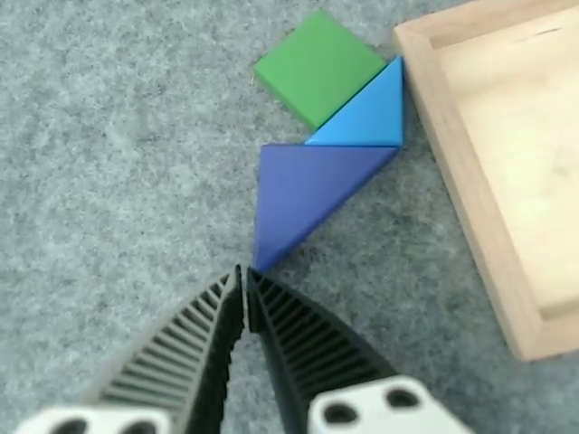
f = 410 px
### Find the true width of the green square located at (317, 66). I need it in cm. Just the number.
4

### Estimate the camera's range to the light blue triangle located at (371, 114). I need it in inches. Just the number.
6

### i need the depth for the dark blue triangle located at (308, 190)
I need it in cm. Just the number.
14

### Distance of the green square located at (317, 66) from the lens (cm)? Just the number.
15

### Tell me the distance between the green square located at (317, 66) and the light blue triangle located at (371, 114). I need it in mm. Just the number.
27

